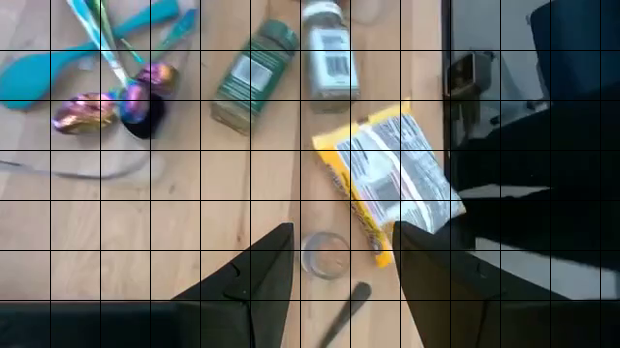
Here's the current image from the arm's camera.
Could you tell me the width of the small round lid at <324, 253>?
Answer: 1.7 inches.
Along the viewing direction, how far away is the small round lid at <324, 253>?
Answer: 10.1 inches.
